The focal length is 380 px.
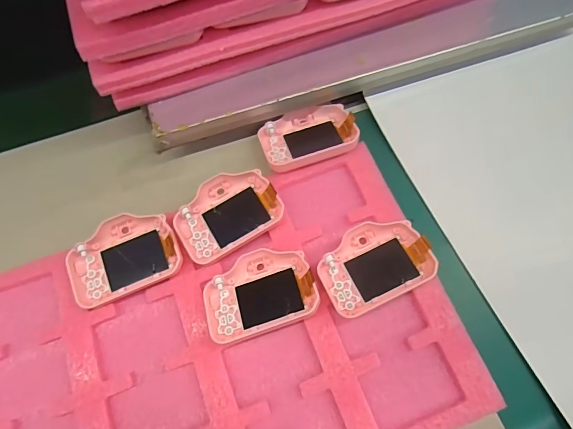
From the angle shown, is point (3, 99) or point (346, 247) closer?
point (346, 247)

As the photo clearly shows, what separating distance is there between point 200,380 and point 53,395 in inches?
4.20

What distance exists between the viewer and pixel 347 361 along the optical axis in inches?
11.06

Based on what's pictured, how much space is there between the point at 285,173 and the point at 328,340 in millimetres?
142

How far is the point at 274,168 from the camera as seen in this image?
0.333m

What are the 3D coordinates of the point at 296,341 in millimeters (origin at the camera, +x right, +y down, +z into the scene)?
(7, 97, 293)

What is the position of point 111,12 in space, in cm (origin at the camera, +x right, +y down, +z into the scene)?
(-10.9, -12.6, 23.8)

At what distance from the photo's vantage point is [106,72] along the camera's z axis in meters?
0.288

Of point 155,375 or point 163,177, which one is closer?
point 155,375

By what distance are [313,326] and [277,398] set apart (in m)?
0.057

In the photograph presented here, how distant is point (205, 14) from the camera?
268mm

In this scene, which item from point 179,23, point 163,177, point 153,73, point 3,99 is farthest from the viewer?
point 3,99

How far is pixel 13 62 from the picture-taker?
0.562 metres

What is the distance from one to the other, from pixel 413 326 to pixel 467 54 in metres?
0.247

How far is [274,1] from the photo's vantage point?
0.918 ft

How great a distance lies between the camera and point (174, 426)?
27.1 centimetres

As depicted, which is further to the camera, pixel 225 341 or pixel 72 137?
pixel 72 137

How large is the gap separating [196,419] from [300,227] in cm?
16.1

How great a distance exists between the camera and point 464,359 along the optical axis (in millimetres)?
279

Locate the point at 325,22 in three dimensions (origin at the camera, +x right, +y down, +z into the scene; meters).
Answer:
(0.032, -0.159, 0.318)

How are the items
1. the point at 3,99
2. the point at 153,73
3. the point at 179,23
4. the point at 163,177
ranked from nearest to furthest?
the point at 179,23 < the point at 153,73 < the point at 163,177 < the point at 3,99

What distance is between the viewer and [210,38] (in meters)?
0.298

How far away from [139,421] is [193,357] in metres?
0.056
